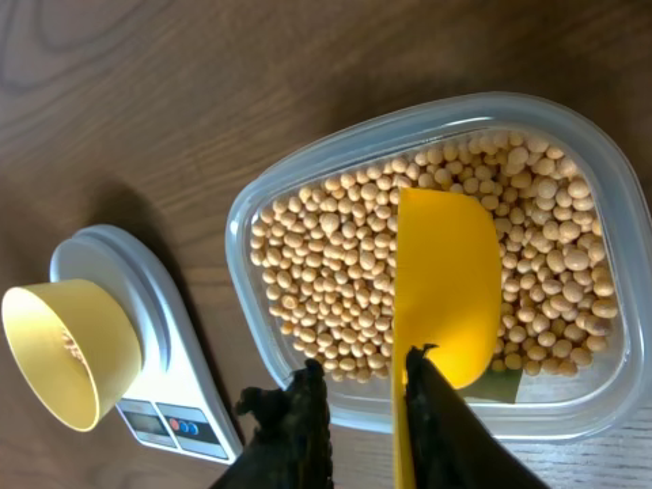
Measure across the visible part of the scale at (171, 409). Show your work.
Real span ≈ 22.2 cm
Edge pixels: (84, 228), (203, 458)
Apparent span = sqrt((203 - 84)^2 + (458 - 228)^2) = 259 px
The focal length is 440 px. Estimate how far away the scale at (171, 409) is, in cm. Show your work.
Depth = focal length * real span / apparent span = 440 * 22.2 / 259 = 37.7 cm
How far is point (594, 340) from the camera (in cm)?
15.0
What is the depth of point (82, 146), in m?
0.366
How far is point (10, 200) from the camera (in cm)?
46.6
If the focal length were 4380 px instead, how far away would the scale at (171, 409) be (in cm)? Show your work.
Depth = focal length * real span / apparent span = 4380 * 22.2 / 259 = 375.4 cm
